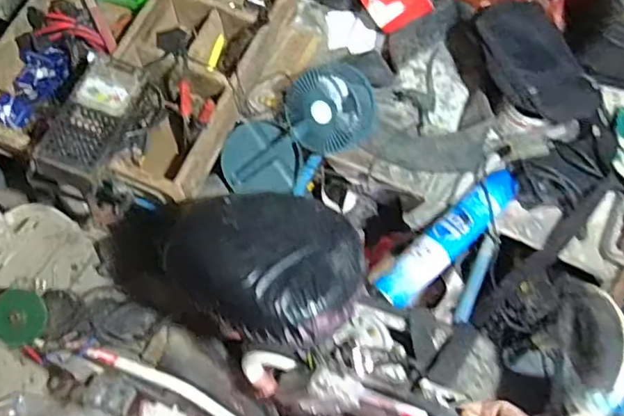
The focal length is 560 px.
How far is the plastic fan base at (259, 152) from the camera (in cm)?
110.5
